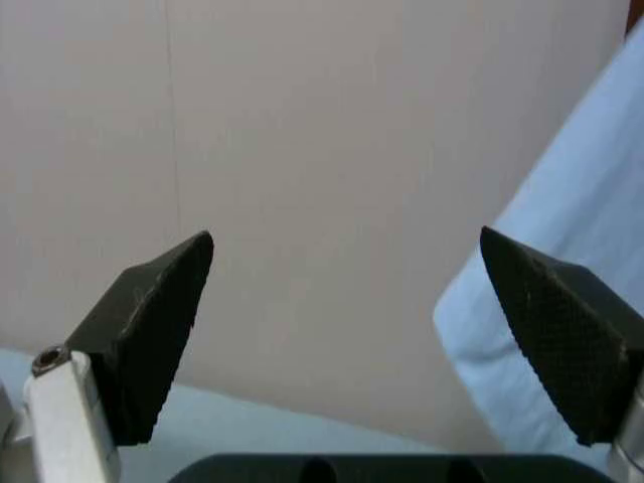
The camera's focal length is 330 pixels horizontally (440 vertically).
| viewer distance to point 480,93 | 0.48 metres |
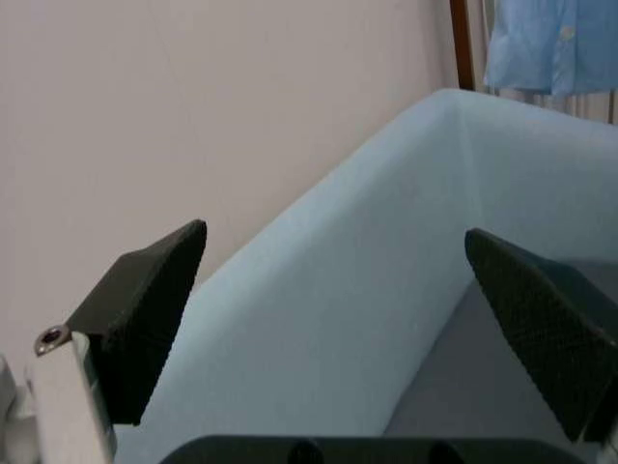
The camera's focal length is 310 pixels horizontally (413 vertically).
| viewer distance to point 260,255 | 0.52 metres |
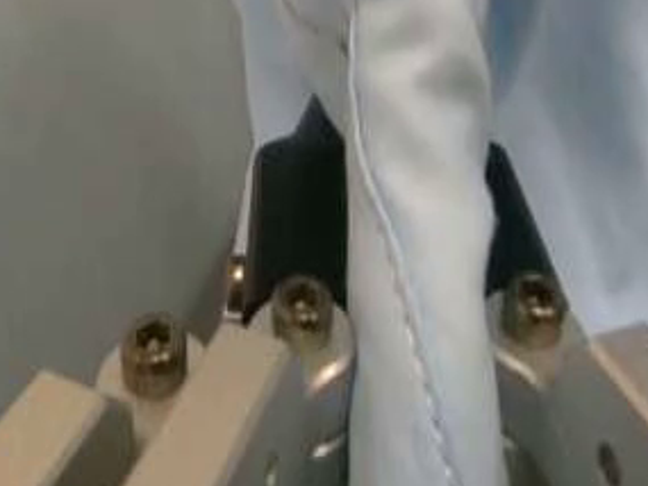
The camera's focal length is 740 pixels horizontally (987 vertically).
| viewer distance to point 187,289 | 0.70 metres |
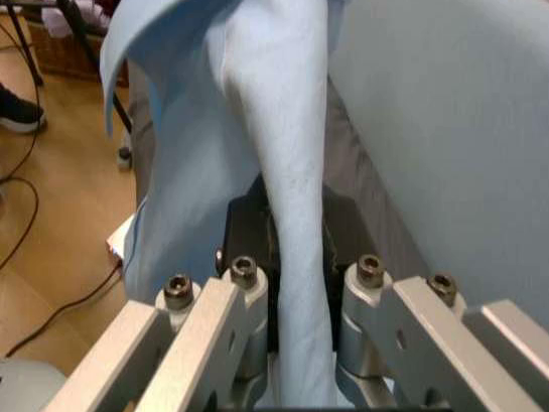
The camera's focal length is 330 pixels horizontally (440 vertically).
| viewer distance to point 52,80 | 1.28 metres |
